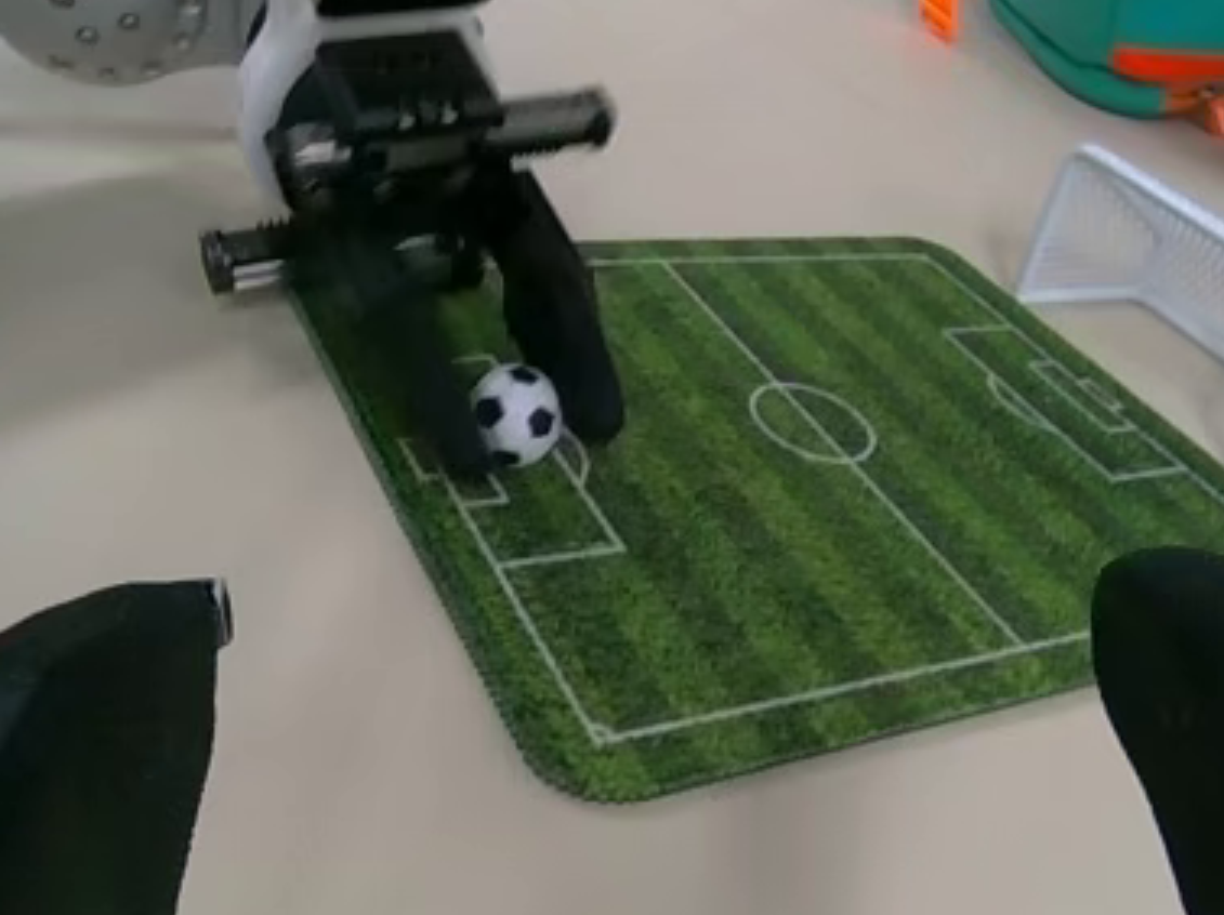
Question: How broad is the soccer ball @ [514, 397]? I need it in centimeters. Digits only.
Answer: 1.8

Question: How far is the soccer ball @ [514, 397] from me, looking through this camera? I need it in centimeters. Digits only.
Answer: 27.4

